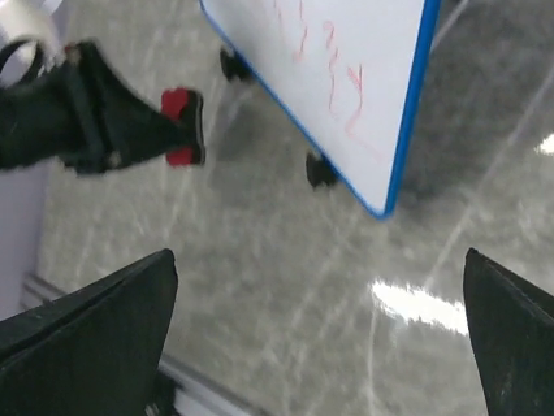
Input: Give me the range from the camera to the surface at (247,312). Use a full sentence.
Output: The scene depth at the surface at (247,312) is 18.8 inches.
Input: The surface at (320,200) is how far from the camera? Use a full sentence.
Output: The surface at (320,200) sits 16.5 inches from the camera.
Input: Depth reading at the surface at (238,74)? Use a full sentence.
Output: Measured from the camera, the surface at (238,74) is 18.7 inches away.
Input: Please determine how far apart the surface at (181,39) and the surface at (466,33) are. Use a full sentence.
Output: Going straight from the surface at (181,39) to the surface at (466,33) covers 13.0 inches.
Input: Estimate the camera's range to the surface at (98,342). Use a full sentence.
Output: Looking through the camera, the surface at (98,342) is about 4.2 inches away.
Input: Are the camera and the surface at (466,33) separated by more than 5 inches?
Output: yes
